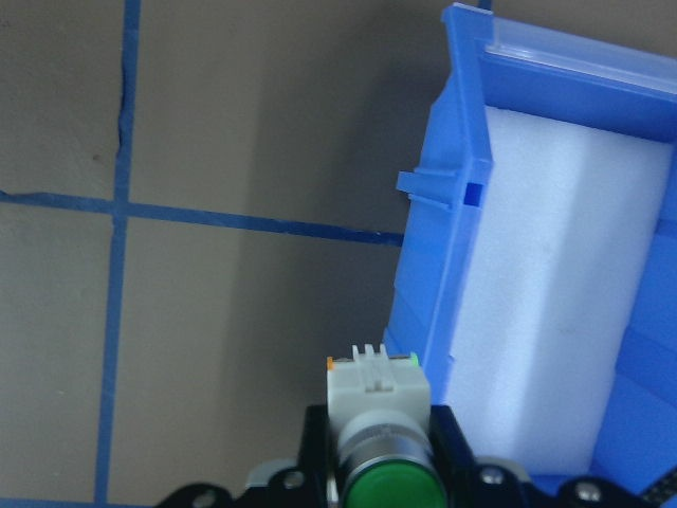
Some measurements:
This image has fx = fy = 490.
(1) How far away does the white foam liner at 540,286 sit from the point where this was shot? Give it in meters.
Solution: About 0.374 meters from the camera.
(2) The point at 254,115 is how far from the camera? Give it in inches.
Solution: The point at 254,115 sits about 13.3 inches away.
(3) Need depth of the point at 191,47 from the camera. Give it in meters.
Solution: Roughly 0.326 meters.
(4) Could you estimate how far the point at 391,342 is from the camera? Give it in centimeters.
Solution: Roughly 34.1 centimeters.
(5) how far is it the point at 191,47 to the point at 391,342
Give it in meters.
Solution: I'd say 0.241 meters.
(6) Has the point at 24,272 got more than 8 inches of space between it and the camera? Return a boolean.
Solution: True
